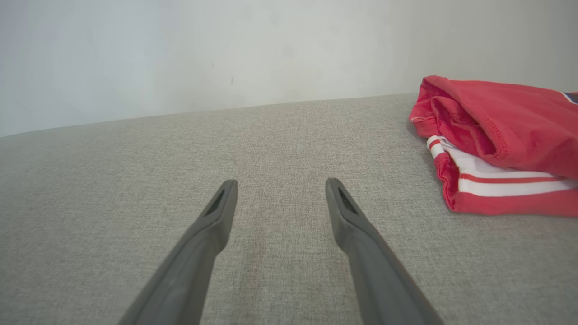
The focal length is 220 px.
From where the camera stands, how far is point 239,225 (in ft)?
0.498

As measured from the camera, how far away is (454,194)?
0.150 meters

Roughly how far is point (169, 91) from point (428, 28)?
0.530 metres

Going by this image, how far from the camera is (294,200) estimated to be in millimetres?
165

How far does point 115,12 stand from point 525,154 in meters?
0.612

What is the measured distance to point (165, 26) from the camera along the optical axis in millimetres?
406

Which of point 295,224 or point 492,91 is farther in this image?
point 492,91

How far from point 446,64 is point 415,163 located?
1.223 feet

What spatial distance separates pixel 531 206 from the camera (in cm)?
13.4

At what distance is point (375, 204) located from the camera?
15.6 centimetres

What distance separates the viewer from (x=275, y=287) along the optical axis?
12.0 cm

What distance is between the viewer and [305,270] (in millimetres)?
126

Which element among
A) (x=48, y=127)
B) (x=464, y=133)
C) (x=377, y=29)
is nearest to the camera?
(x=464, y=133)

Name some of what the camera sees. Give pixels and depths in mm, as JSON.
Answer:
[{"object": "pale wall", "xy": [225, 53], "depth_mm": 432}]

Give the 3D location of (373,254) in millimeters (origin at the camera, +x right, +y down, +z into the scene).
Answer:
(27, 25, 72)

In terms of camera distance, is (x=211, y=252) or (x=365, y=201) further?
(x=365, y=201)

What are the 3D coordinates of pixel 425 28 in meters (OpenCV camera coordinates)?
(0.244, -0.270, 0.387)

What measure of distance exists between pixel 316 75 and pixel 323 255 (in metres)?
0.409
